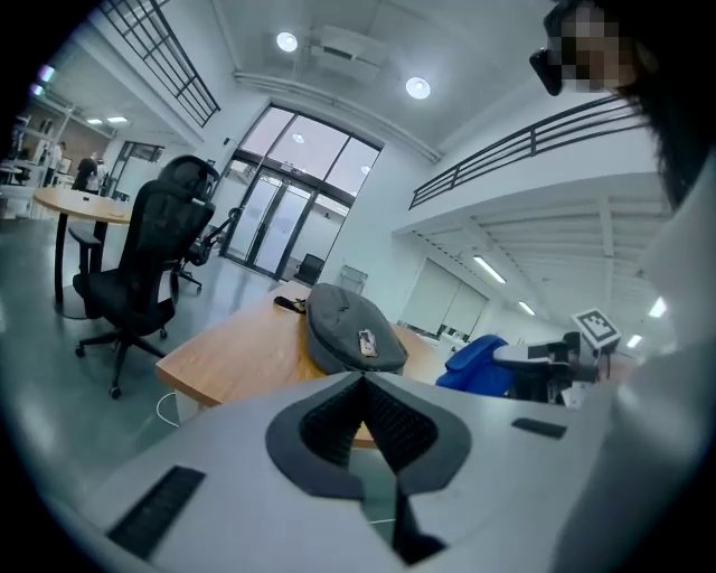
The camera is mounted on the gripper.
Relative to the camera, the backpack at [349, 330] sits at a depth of 41 cm.
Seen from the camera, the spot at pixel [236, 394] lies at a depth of 19 cm.
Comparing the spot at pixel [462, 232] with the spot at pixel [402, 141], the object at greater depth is the spot at pixel [402, 141].
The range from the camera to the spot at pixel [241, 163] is 328 cm.
